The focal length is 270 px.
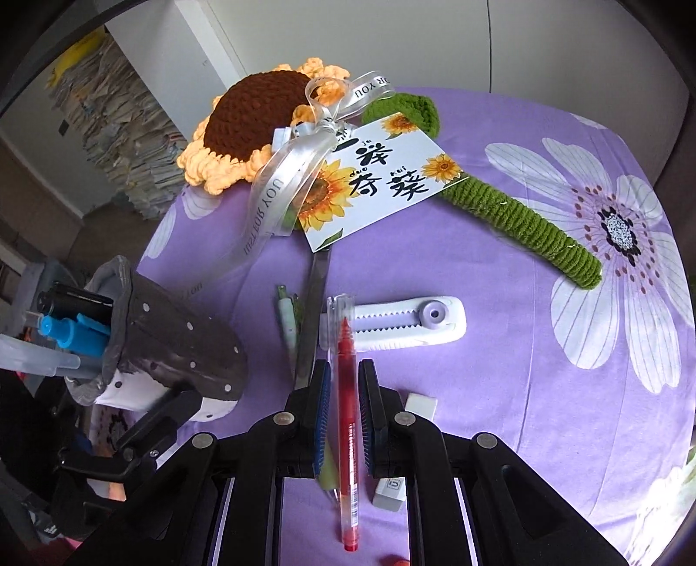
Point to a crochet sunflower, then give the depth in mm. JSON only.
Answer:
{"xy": [257, 113], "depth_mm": 191}

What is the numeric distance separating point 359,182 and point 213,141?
0.17m

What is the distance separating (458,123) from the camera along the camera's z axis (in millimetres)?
212

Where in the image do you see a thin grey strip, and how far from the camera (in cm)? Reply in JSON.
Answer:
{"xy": [311, 314], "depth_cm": 16.0}

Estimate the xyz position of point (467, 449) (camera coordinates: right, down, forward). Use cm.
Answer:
(3.7, 4.7, 6.7)

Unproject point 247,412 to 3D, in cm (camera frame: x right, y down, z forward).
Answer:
(-6.2, 7.2, 14.9)

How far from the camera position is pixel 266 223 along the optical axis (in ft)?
0.55

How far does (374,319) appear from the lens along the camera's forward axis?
141mm

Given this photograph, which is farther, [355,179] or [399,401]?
[355,179]

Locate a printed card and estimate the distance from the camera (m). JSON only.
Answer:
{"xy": [373, 173], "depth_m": 0.164}

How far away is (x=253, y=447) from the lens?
64 millimetres

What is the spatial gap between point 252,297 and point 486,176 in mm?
202

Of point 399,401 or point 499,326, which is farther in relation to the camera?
point 499,326

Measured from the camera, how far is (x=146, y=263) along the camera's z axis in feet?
0.81

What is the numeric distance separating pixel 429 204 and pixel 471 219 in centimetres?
3.2

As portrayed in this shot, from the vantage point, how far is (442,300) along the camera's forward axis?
0.447ft

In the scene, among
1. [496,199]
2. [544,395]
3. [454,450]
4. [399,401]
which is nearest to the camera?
[454,450]

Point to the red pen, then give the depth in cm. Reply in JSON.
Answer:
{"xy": [348, 427], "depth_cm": 11.7}

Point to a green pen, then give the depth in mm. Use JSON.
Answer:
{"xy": [286, 317], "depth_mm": 161}

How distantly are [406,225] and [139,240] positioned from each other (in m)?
1.67

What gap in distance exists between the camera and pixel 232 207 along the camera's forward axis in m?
0.24

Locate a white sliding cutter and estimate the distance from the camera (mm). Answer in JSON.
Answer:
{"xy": [391, 322], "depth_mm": 138}

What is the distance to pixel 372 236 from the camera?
0.18 metres
